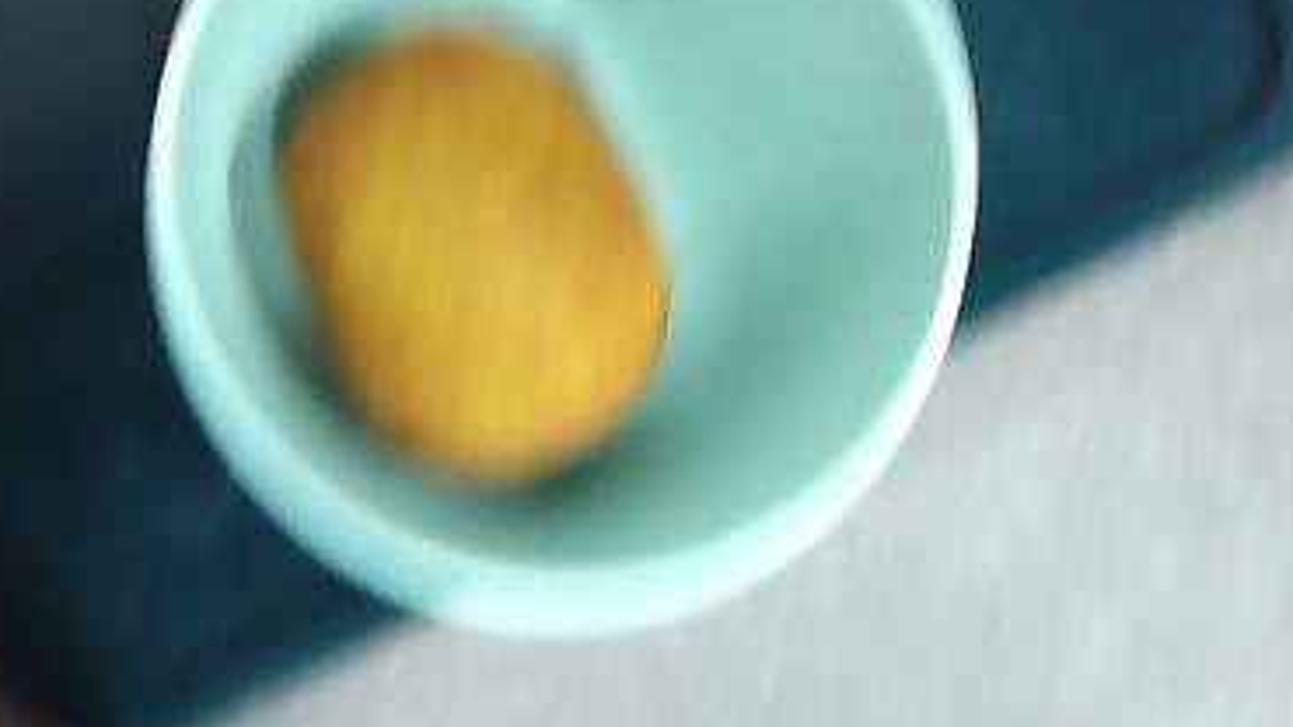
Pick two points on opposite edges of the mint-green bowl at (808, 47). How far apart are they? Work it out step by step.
True size ≈ 12.2 cm
Opposite edges: (154, 113), (968, 248)
Apparent size = sqrt((968 - 154)^2 + (248 - 113)^2) = 825 px
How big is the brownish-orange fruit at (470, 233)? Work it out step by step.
True size ≈ 7.2 cm
Opposite edges: (397, 40), (557, 465)
Apparent size = sqrt((557 - 397)^2 + (465 - 40)^2) = 454 px
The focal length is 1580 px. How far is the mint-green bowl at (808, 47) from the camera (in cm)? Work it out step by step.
Depth = focal length * true size / apparent size = 1580 * 12.2 / 825 = 23.4 cm
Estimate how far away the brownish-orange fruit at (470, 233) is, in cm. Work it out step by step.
Depth = focal length * true size / apparent size = 1580 * 7.2 / 454 = 25.1 cm
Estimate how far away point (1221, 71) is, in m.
0.291
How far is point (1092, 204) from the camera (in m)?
0.291
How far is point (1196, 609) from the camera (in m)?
0.298
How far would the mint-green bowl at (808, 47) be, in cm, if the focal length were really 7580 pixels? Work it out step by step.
Depth = focal length * true size / apparent size = 7580 * 12.2 / 825 = 112.1 cm
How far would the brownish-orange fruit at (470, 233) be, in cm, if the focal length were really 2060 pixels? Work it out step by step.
Depth = focal length * true size / apparent size = 2060 * 7.2 / 454 = 32.7 cm
